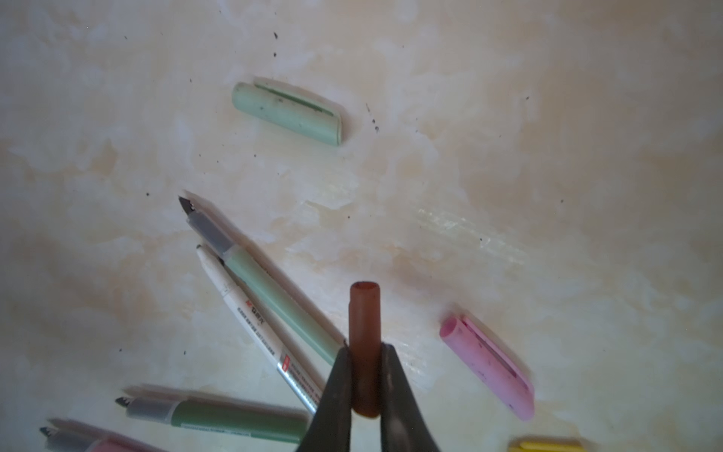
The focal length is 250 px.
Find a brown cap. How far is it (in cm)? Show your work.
Pixel: (365, 332)
Edge pixels: (349, 349), (380, 349)
Size in the image = 380 − 349 = 31 px
Actual size ≈ 1.1 cm
Distance = focal length × actual size ÷ size in the image = 250 × 1.1 ÷ 31 = 8.9 cm
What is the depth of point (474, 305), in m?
0.14
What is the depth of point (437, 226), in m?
0.13
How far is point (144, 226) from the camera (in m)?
0.15
